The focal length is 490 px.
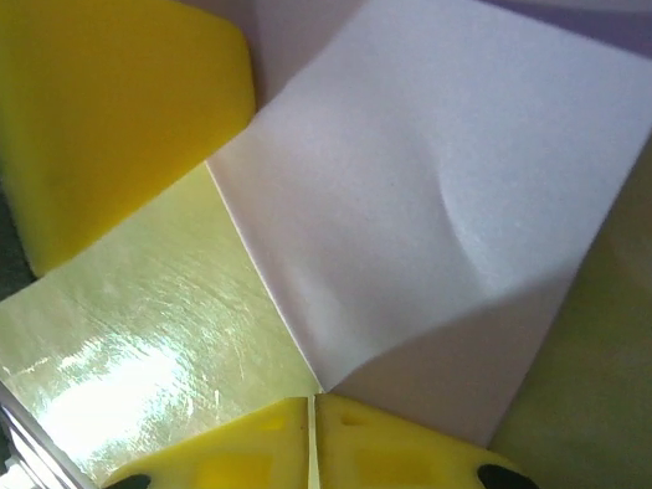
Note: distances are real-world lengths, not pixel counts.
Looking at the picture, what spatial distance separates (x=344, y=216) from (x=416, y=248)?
1.2 cm

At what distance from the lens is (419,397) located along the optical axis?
0.257ft

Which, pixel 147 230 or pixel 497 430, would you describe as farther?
pixel 147 230

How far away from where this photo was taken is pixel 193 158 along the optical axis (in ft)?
0.214

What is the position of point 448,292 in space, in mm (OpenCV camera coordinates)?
(17, 7, 68)

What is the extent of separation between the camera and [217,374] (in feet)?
0.373

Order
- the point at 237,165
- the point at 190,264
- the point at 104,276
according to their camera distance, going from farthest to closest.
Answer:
the point at 104,276 → the point at 190,264 → the point at 237,165

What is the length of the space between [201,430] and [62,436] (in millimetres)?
132

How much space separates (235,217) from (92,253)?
6.4cm

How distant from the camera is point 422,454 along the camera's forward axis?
0.071m

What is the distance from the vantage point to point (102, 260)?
12.8 cm

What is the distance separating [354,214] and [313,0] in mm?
30

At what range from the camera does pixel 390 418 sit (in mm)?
80

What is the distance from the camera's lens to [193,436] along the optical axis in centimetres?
13.5

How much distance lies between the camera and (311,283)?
0.273ft

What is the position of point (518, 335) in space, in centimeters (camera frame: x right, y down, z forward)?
(2.5, 1.2, 6.4)

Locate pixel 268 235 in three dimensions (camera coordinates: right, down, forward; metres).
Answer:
(-0.010, -0.002, 0.085)

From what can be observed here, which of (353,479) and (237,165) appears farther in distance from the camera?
(237,165)

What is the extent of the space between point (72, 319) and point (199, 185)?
0.316 feet

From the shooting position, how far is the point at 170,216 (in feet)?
0.333

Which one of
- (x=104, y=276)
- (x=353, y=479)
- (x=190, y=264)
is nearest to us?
(x=353, y=479)

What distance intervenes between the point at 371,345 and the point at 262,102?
4.3cm

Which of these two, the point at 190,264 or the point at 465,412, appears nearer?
the point at 465,412
